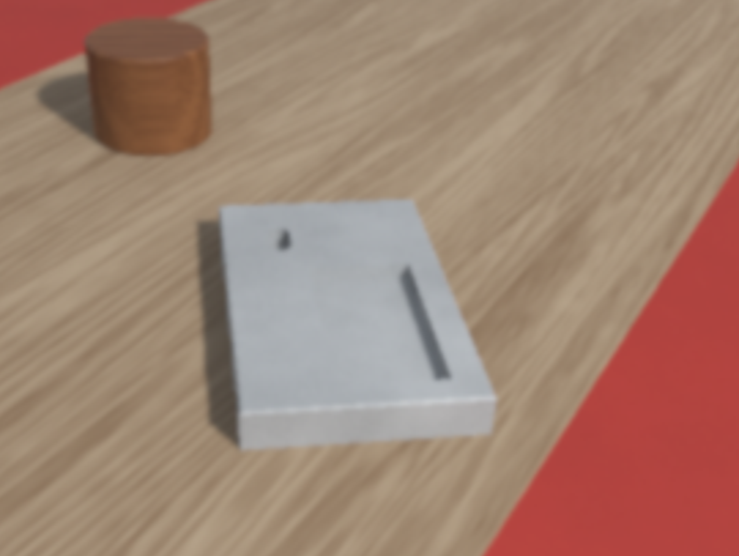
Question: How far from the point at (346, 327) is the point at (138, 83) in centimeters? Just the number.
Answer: 12.6

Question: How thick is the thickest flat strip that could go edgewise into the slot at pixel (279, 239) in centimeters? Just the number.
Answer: 0.6

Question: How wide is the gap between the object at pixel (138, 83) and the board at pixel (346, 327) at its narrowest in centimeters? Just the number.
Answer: 5.7

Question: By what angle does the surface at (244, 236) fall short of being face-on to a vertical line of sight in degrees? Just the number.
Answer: 0

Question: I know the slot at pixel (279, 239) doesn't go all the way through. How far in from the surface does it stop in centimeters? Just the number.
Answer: 0.5

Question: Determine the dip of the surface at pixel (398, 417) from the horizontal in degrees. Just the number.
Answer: 88

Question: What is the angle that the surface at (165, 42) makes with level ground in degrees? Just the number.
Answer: 1

